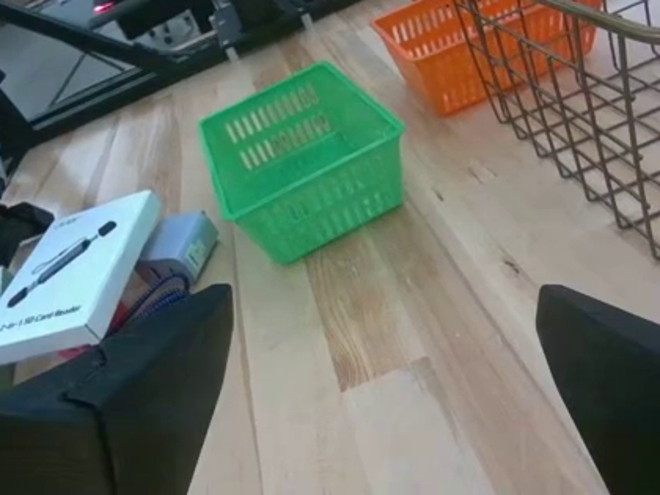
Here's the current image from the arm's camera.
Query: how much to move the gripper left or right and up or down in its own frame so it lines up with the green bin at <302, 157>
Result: 4.0 centimeters to the left / 4.5 centimeters down
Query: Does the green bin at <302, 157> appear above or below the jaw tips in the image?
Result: above
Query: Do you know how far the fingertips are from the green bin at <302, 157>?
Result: 31.2 centimeters
